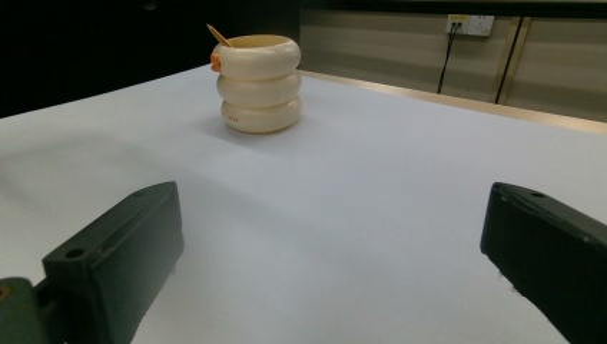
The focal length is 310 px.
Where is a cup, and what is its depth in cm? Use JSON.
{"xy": [255, 65], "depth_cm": 32.7}
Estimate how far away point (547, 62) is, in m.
1.192
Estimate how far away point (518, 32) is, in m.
1.196
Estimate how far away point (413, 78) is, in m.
1.492
